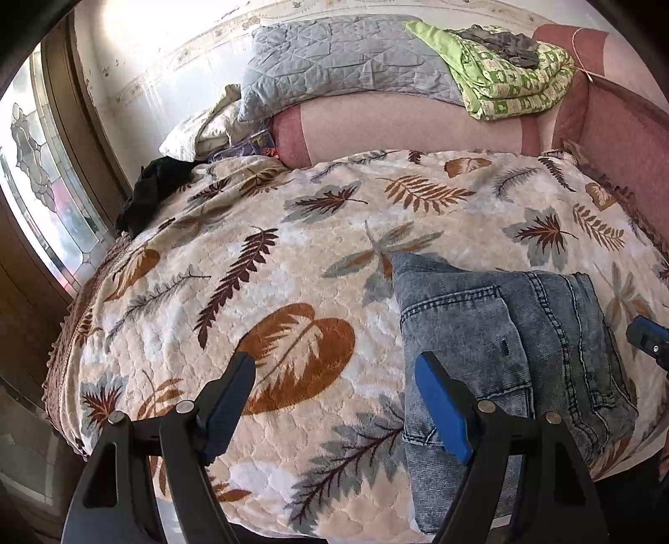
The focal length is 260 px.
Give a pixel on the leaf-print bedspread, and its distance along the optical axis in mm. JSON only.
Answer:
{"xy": [268, 268], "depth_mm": 341}

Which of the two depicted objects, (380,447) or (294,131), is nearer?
(380,447)

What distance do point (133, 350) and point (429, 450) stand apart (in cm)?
37.1

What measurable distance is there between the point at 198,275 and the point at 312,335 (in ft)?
0.724

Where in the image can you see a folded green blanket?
(510, 75)

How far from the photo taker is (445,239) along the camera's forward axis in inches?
12.59

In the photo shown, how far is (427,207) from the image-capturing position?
373 millimetres

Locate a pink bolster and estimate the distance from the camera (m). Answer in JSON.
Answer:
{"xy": [410, 126], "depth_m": 0.534}

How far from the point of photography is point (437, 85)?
0.441 meters

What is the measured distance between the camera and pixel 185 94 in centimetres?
66.8

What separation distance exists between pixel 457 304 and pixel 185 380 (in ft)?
0.905

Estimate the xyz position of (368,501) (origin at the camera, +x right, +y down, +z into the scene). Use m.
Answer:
(0.027, 0.165, 0.146)

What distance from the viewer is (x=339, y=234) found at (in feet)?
1.191

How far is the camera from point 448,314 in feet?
0.588

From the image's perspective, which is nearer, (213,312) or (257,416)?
(257,416)

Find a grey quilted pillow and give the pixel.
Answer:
(343, 59)

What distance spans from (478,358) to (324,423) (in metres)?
0.129

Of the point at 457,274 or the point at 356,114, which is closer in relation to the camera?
the point at 457,274

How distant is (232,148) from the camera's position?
616 millimetres

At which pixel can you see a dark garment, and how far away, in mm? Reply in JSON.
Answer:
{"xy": [151, 197], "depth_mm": 573}

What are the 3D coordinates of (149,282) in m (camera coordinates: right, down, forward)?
(-0.326, -0.010, 0.369)

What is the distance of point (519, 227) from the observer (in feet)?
1.011

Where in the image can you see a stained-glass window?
(38, 180)
